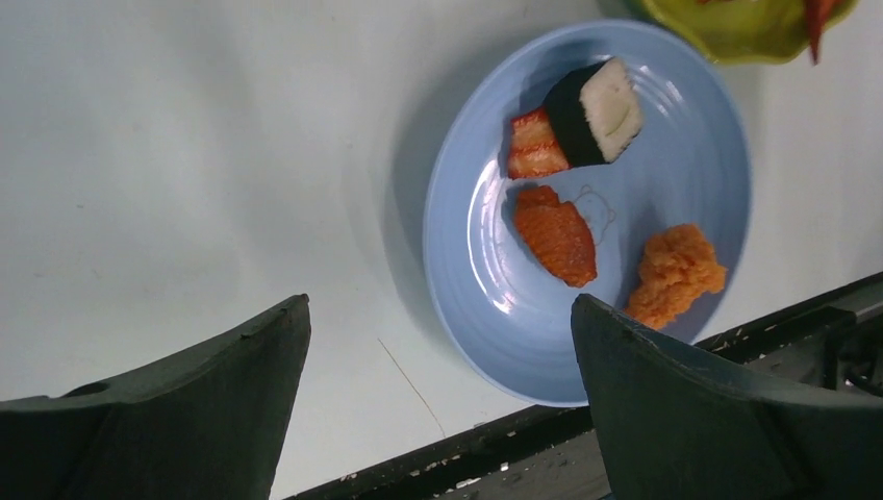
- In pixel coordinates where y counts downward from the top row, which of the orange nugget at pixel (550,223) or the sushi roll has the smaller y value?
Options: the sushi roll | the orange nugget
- the sushi roll
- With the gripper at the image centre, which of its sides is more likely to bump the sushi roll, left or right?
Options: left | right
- right
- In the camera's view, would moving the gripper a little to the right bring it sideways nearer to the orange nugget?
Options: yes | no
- yes
